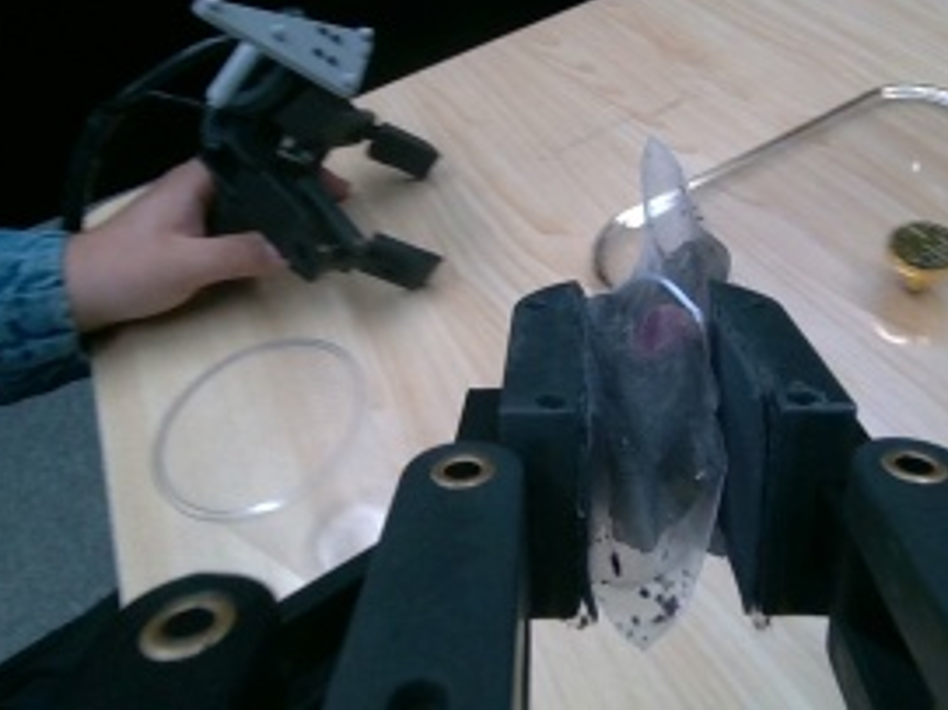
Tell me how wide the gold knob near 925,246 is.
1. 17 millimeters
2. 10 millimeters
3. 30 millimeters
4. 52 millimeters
3. 30 millimeters
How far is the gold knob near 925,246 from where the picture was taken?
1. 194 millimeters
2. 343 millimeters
2. 343 millimeters
